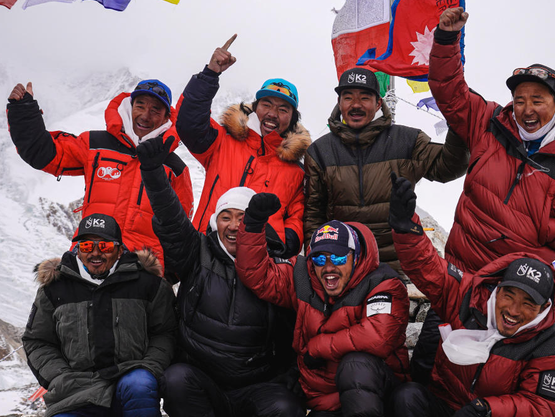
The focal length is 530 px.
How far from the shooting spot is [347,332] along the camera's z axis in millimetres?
3257

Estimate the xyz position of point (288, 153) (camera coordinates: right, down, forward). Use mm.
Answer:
(93, -448, 4339)

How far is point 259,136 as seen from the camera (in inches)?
174

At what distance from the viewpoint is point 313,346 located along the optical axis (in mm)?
3350

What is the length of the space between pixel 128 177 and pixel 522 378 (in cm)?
328

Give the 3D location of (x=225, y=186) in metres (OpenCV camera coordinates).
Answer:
(-0.41, -0.17, 4.32)

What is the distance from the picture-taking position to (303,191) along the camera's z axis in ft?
14.7

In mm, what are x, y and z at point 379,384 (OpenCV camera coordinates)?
(599, 1040, 3096)

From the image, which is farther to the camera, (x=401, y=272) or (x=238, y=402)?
(x=401, y=272)

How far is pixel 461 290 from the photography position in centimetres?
322

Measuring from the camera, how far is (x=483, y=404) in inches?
112

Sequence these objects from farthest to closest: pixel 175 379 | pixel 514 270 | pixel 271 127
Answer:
pixel 271 127 → pixel 175 379 → pixel 514 270

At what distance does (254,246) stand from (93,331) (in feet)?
4.18

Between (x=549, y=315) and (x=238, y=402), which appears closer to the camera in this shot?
(x=549, y=315)

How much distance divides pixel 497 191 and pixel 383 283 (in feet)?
3.21

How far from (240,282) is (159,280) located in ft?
2.13

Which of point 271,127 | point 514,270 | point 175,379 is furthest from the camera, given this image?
point 271,127

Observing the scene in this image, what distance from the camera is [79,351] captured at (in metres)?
3.65

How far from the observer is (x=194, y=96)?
4122mm

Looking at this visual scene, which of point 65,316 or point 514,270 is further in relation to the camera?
point 65,316

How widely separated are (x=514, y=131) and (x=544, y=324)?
1277 mm

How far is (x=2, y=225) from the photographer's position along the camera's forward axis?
27.9 metres

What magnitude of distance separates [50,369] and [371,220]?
2.51 meters
